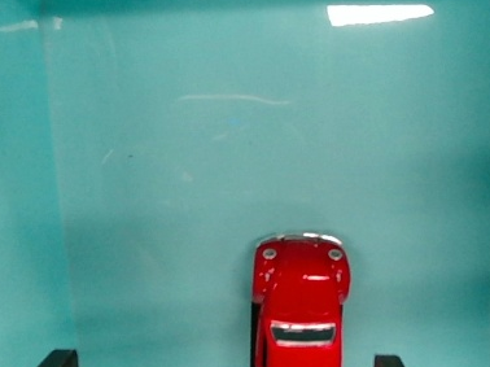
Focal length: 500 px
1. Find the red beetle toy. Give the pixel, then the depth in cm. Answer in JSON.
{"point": [298, 353], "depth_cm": 22.4}
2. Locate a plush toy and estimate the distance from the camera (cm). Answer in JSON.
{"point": null, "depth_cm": null}
